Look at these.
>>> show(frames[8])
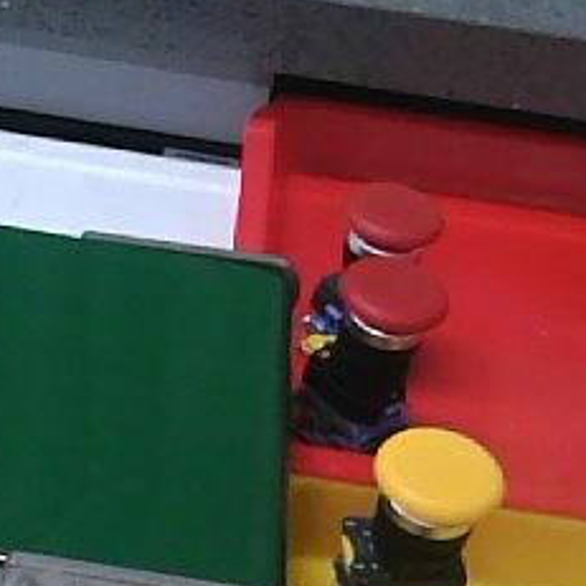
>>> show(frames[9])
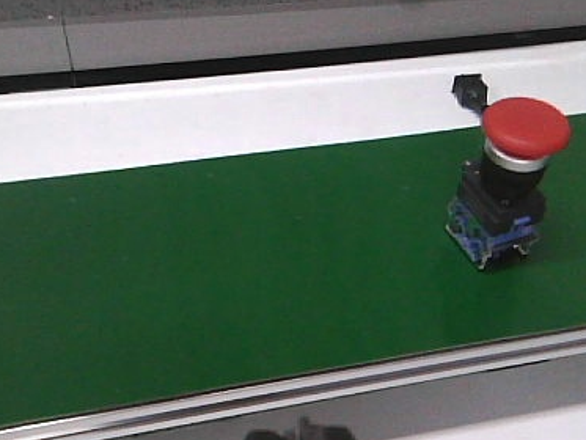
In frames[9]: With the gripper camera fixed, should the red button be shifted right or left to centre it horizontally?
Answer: left
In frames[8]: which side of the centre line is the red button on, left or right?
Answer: right
